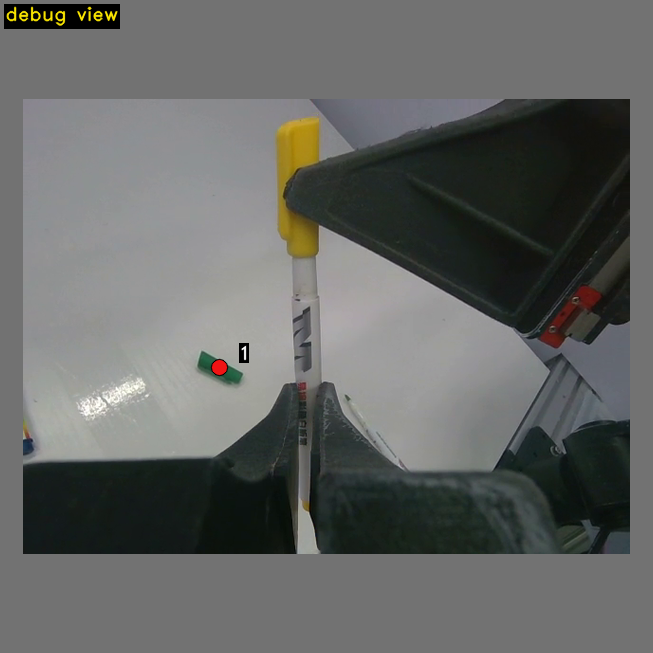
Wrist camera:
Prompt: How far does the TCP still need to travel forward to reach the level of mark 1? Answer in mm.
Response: 112 millimetres from the fingertips.

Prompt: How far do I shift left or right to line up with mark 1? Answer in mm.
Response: It's 88 millimetres left.

